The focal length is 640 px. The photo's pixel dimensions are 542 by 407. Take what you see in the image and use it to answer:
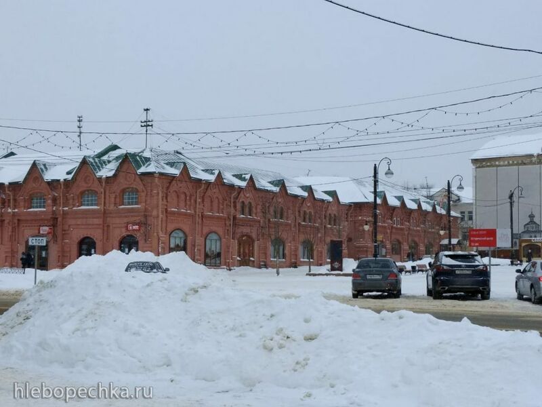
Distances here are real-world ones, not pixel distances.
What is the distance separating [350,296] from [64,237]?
113 ft

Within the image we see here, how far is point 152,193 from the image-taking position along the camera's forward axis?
5006 centimetres

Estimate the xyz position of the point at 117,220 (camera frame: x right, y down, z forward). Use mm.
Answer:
(-12265, 1381, 51062)

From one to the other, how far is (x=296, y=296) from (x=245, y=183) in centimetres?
3564

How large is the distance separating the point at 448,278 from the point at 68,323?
15.8m

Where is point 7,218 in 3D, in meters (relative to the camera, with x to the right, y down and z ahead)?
(-22.95, 1.27, 55.56)

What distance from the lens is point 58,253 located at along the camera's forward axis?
174 ft

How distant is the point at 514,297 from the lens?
25.1m

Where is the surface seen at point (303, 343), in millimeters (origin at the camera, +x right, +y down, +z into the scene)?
(460, 1998, 9125)

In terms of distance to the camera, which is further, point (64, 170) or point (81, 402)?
point (64, 170)

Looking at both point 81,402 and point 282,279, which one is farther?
point 282,279

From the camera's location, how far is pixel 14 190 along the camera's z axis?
183 ft

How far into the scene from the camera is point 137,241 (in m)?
50.4

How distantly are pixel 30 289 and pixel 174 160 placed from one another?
42843 millimetres

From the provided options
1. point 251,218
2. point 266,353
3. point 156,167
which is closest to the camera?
point 266,353

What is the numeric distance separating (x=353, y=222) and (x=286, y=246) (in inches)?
571

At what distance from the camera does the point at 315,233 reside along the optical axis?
227ft

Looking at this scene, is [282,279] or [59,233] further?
[59,233]

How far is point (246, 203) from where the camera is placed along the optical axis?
59.4 meters

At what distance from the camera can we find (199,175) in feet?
178

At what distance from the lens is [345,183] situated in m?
79.3

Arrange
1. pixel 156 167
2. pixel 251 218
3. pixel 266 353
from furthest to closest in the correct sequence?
pixel 251 218 > pixel 156 167 > pixel 266 353

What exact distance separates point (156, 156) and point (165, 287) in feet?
140
